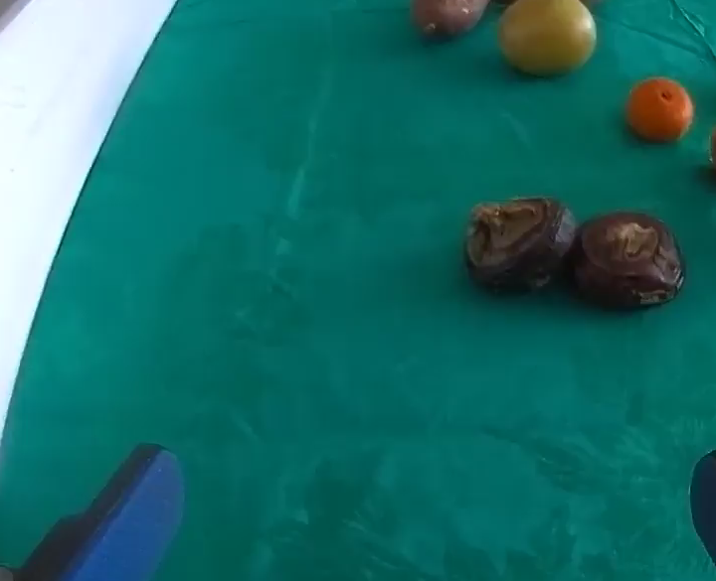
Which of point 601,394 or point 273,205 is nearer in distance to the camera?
point 601,394

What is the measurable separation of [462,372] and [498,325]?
2.3cm

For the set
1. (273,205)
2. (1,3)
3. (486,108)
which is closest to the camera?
(273,205)

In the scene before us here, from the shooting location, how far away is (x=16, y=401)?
216 millimetres

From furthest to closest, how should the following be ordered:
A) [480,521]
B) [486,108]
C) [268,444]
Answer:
[486,108], [268,444], [480,521]

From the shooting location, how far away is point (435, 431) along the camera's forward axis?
191mm

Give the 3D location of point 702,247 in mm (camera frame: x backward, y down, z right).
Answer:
(-222, -17, 140)

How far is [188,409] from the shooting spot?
0.677ft

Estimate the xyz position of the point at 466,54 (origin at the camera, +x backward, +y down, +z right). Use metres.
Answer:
(-0.333, -0.137, 0.061)

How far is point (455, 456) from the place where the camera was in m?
0.184

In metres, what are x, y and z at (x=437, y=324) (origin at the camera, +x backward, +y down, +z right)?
(-0.217, 0.012, 0.028)

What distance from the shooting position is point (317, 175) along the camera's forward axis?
0.908ft

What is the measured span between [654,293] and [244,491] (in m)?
0.154

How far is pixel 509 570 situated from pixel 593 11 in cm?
35.6

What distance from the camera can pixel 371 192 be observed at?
26.5 centimetres

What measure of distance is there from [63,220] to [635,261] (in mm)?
252

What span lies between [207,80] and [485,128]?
0.172 m

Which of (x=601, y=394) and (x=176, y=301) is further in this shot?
(x=176, y=301)

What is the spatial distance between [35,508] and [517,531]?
0.534 ft

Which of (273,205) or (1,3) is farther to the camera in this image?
(1,3)

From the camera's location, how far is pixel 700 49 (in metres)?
0.324

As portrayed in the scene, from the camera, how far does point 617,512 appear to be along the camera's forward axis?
0.163 meters

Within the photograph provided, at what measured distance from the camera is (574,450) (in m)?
0.178
